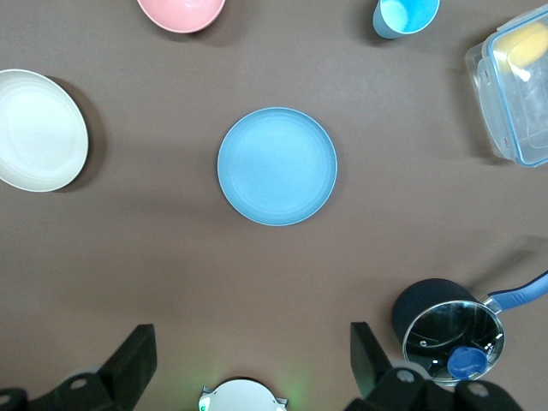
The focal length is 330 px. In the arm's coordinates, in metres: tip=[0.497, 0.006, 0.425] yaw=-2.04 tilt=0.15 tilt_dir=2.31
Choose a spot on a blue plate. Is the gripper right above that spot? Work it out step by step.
Blue plate: pixel (276, 164)
Spot straight below the gripper: (280, 177)
Gap right in the picture ≈ -0.006 m
Gap up in the picture ≈ 0.023 m
Picture right, in the arm's axes = (cos(yaw), sin(yaw)) = (cos(-2.04), sin(-2.04)) = (-0.452, -0.892)
Picture up, in the arm's axes = (-sin(yaw), cos(yaw)) = (0.892, -0.452)
Move = gap right · picture right + gap up · picture up = -0.006 · (-0.452, -0.892) + 0.023 · (0.892, -0.452) = (0.023, -0.005) m
Goal = tip + move = (0.497, 0.006) + (0.023, -0.005) = (0.520, 0.001) m
Distance to move = √(0.023² + (-0.005)²) = 0.024 m
Lined up (within 0.02 m)? 0.024 ≥ 0.02, so no
